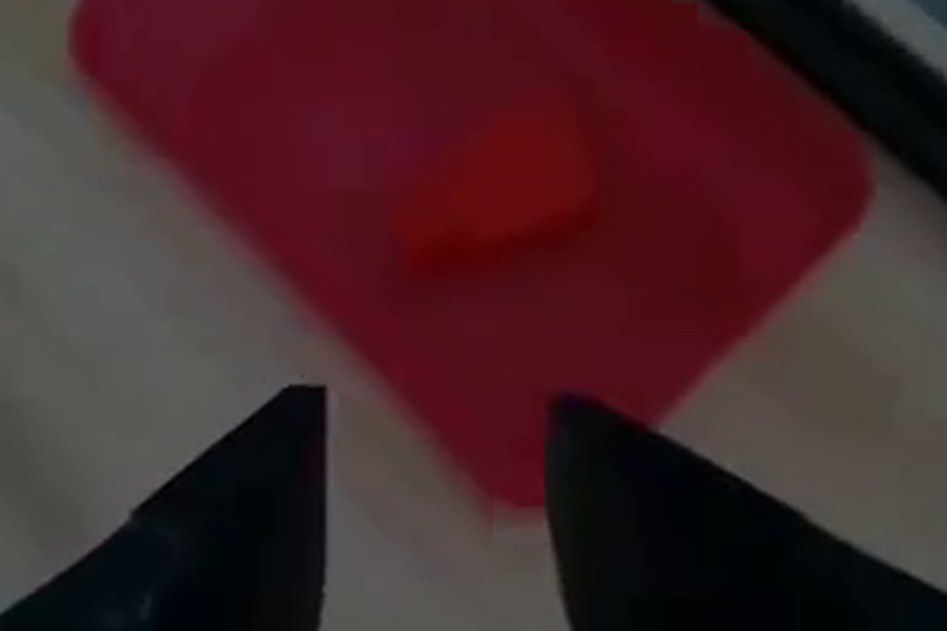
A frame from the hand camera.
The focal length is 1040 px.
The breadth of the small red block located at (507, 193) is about 0.033 metres.
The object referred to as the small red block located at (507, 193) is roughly 0.055 metres long.
